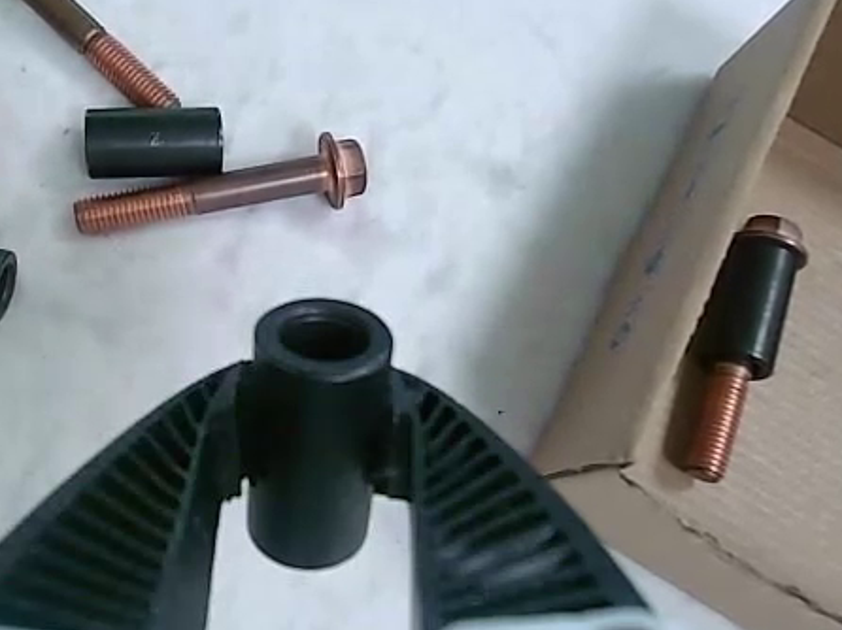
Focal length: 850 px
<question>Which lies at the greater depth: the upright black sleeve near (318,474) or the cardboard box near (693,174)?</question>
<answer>The cardboard box.</answer>
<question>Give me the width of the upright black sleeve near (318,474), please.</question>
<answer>Approx. 2.2 cm.</answer>
